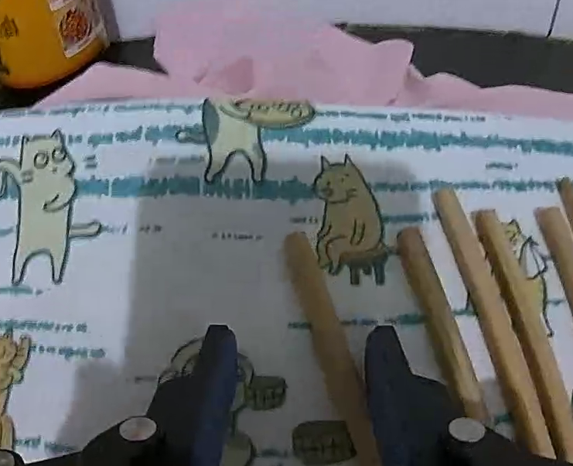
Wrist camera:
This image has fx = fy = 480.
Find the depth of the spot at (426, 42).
23.6 centimetres
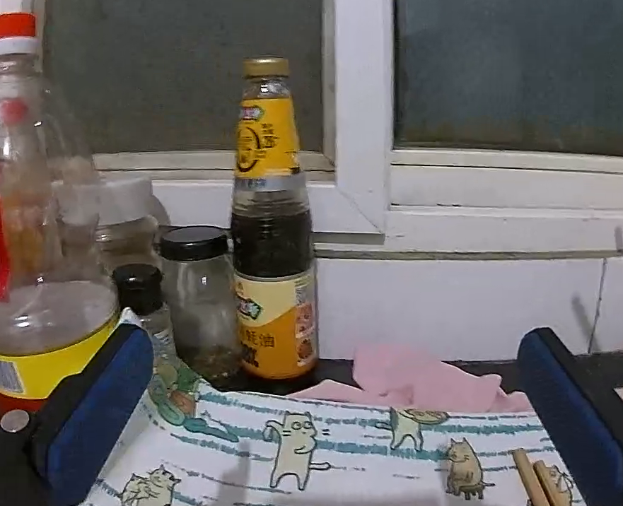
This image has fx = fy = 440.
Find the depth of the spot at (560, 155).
37.3 centimetres
